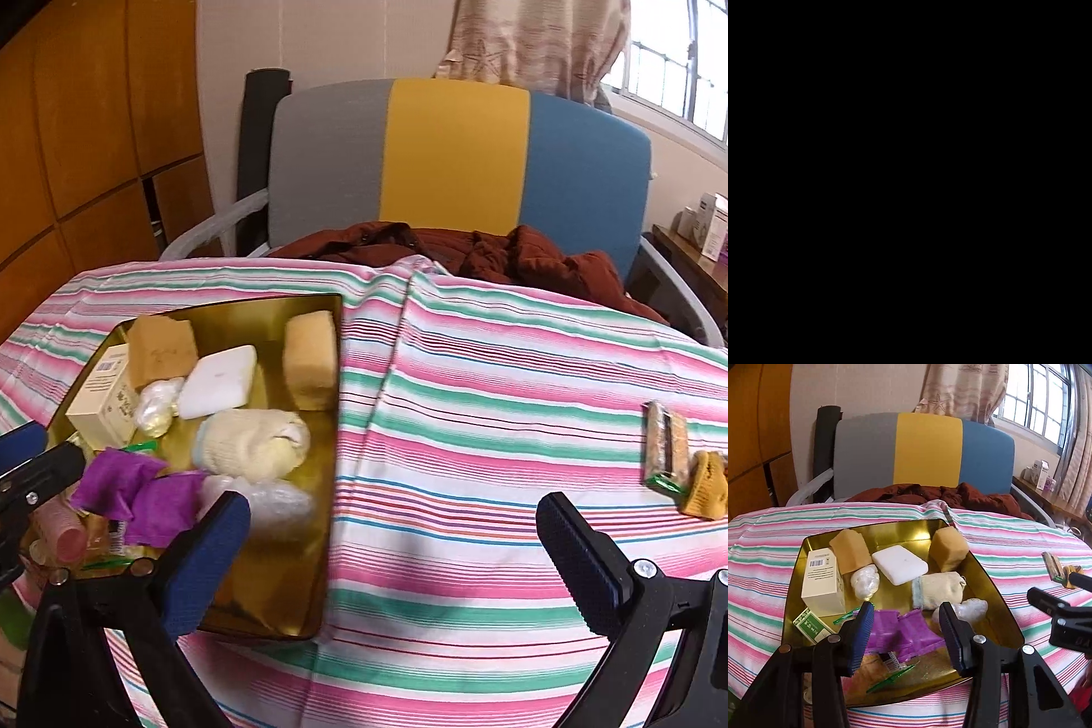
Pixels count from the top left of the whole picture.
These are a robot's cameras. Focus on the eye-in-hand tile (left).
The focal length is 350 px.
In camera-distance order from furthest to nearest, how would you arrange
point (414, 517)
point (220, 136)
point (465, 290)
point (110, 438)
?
point (220, 136) → point (465, 290) → point (110, 438) → point (414, 517)

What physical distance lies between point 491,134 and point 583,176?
0.267m

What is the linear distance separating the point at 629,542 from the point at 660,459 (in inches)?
3.28

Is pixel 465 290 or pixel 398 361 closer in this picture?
pixel 398 361

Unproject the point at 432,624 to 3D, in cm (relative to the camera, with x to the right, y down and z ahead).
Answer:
(3.6, 14.7, 15.0)

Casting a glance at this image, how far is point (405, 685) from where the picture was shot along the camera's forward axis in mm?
123

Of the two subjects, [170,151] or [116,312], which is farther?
[170,151]

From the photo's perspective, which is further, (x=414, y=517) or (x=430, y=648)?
(x=414, y=517)

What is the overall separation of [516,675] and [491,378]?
24.6 cm

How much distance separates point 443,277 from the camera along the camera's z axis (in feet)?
1.442

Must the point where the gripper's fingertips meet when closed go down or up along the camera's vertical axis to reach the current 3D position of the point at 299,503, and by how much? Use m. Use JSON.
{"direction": "down", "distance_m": 0.028}

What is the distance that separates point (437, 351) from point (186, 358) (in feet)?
0.793

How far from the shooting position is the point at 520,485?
8.69 inches

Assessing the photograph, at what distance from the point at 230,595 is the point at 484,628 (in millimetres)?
155

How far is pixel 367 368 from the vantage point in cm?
31.0

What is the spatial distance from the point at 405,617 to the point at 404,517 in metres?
0.066

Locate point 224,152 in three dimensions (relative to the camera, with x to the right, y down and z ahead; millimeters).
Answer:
(-612, -915, 1188)

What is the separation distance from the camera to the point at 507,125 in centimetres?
67.7

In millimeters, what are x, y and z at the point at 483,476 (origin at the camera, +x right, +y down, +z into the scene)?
(86, 81, 229)

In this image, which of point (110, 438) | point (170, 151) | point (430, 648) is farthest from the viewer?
point (170, 151)

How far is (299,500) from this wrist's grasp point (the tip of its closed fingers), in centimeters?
7.4

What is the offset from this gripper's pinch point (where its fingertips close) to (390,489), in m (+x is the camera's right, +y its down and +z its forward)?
(0.006, 0.037, 0.093)

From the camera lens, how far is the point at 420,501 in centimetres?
21.3

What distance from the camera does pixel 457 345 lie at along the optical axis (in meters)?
0.336

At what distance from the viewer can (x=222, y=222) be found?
2.681 feet

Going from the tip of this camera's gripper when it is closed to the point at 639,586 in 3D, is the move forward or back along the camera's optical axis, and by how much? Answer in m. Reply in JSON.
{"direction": "back", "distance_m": 0.080}

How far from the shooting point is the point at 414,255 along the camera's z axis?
1.632 feet
